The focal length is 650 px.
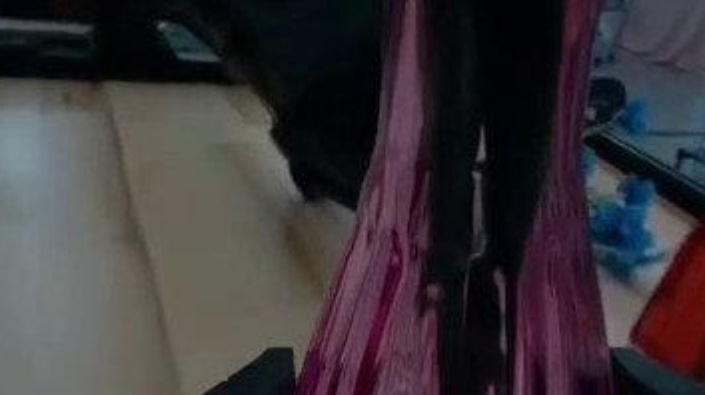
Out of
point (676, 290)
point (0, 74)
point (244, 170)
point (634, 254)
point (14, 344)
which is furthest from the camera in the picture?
point (0, 74)

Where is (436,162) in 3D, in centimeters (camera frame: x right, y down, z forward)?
(1.1, -0.4, 8.6)

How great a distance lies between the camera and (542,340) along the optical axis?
0.087 meters

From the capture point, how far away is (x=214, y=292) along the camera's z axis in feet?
1.008

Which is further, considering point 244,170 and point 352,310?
point 244,170

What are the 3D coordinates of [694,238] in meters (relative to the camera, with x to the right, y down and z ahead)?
(0.162, 0.019, 0.297)

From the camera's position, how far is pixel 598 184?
0.503 m

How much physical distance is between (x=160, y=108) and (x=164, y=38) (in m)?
0.084

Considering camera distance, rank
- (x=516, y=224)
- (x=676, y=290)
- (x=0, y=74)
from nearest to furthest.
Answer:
(x=516, y=224), (x=676, y=290), (x=0, y=74)

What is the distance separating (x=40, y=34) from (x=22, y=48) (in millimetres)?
43

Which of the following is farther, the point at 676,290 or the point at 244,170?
the point at 244,170

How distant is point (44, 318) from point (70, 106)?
254 millimetres

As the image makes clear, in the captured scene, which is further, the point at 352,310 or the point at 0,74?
the point at 0,74

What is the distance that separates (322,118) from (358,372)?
206 mm

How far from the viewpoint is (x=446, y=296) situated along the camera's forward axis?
0.286ft

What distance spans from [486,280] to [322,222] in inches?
11.83

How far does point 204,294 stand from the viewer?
0.306m

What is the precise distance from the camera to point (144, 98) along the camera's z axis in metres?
0.528

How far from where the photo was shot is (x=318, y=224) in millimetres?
381

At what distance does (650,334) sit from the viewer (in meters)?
0.304

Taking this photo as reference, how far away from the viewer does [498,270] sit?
0.085 m

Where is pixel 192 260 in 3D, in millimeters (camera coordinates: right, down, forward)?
(-80, 32, 329)

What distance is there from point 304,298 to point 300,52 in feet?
0.372
